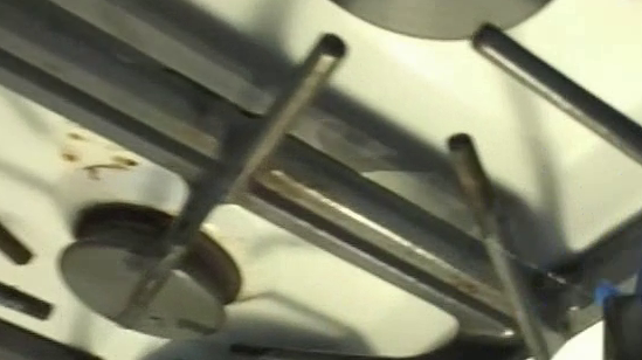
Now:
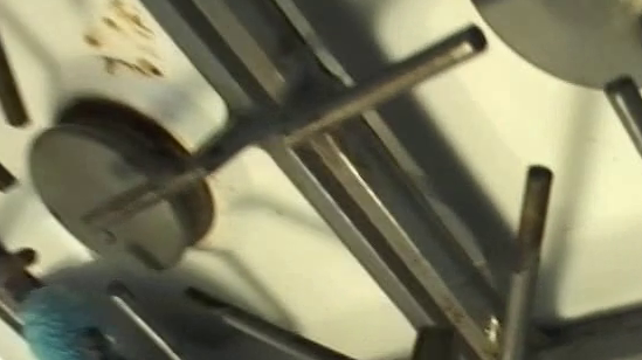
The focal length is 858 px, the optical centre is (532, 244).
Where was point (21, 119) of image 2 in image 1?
[27, 257]
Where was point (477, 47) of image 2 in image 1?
[337, 53]
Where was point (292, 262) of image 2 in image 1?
[325, 284]
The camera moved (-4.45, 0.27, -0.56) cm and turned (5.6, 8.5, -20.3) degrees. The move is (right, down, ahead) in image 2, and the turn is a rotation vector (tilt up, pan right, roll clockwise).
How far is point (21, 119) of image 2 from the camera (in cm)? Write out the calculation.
In image 1: (27, 257)
Lens distortion: small
Corrected for the turn = (27, 257) rotated by (-5.6, -8.5, 20.3) degrees = (-142, 127)
Disparity in x = -142 - 21 = -163 px
Pixels from centre = -142 - 532 = -674 px
Depth = (focal length × move right - pixels from centre × move ahead) / disparity = (858 × (-4.45) - (-674) × (-0.56)) / (-163) = (-3818.1 - 377.44) / (-163) = -4195.54 / (-163) = 25.7 cm
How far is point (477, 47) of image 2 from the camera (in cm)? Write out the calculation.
In image 1: (337, 53)
Lens distortion: small
Corrected for the turn = (337, 53) rotated by (-5.6, -8.5, 20.3) degrees = (273, 53)
Disparity in x = 273 - 477 = -204 px
Pixels from centre = 273 - 532 = -259 px
Depth = (focal length × move right - pixels from centre × move ahead) / disparity = (858 × (-4.45) - (-259) × (-0.56)) / (-204) = (-3818.1 - 145.04) / (-204) = -3963.14 / (-204) = 19.4 cm
